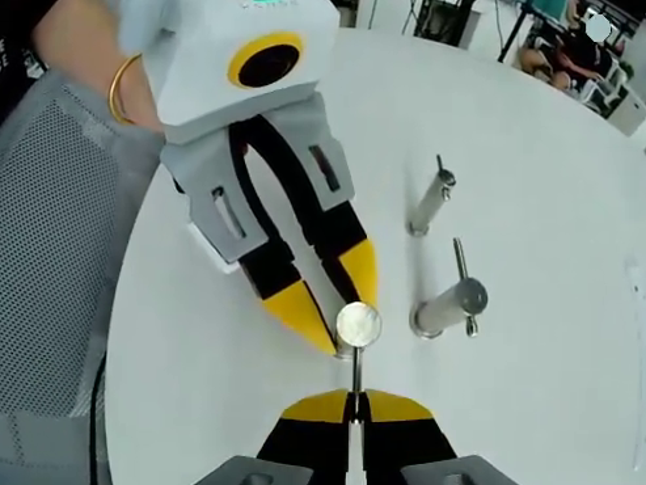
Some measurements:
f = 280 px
Euclidean distance the surface at x=476, y=167 to the surface at x=135, y=319 (mm) = 337
viewer distance to the surface at x=135, y=319 (mm) = 174
depth at the surface at x=401, y=51 (mm) = 361
the surface at x=402, y=85 observed depth (mm) = 306
